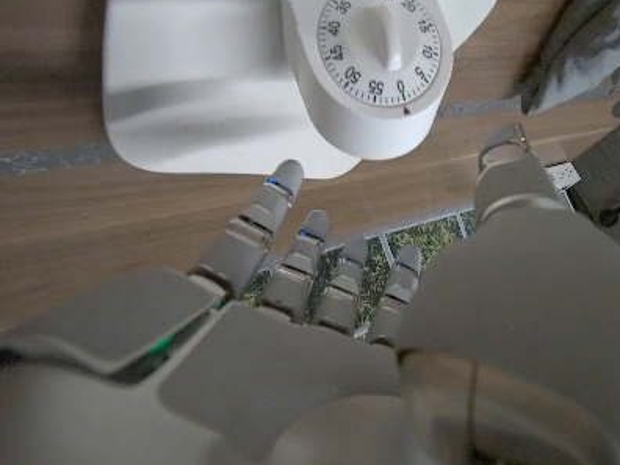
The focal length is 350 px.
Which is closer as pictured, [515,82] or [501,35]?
[501,35]

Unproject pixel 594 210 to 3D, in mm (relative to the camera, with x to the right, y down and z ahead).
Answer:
(1724, -125, 1921)

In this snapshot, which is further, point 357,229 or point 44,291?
point 357,229

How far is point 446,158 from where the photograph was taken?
1.560ft

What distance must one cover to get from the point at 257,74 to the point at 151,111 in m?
0.064

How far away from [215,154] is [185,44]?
8.6 cm

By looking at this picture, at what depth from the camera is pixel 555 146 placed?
24.44 inches

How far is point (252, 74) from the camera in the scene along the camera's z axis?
0.223m

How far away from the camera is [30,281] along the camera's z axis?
35.7 centimetres

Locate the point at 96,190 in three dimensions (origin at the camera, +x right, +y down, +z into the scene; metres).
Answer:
(-0.156, -0.028, 0.288)

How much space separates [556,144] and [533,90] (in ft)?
1.120

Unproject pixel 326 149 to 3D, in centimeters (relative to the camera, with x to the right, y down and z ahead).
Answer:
(1.7, -6.7, 31.6)

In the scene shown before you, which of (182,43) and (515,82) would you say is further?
(515,82)

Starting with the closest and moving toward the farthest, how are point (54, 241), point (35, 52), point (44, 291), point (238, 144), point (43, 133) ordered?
point (35, 52), point (43, 133), point (238, 144), point (54, 241), point (44, 291)

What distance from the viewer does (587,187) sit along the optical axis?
194.8 cm

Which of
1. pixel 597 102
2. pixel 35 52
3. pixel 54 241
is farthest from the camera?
pixel 597 102

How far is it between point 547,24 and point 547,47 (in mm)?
26

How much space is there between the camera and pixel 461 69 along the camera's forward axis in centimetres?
32.0

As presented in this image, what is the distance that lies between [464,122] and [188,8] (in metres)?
0.331

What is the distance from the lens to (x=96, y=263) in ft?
1.242

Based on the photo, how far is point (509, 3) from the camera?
27.0 centimetres

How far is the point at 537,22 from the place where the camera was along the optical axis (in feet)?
0.979

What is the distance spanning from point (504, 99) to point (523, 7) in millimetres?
129
